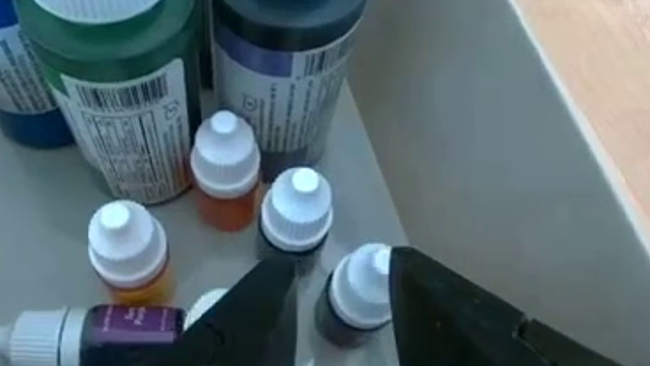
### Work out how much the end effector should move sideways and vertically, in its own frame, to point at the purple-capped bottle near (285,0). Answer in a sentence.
In the end effector's frame, pointing the fingers straight at the purple-capped bottle near (285,0) calls for a shift of 1.1cm left and 4.7cm up.

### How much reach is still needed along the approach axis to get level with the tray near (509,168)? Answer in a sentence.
To be level with the tray near (509,168), the gripper must still advance 2.0cm.

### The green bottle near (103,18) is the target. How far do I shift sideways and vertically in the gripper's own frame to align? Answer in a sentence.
The sideways and vertical offset from the gripper's axis to the green bottle near (103,18) is 4.3cm left and 4.5cm up.

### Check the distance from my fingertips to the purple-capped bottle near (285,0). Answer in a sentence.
The purple-capped bottle near (285,0) sits 5.3cm from the gripper's fingertips.

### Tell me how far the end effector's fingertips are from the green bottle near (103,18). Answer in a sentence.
The green bottle near (103,18) lies roughly 6.3cm from the fingertips.

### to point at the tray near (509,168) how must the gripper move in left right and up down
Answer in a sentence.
Pointing the fingers straight at the tray near (509,168) calls for a shift of 3.7cm right and 1.3cm up.

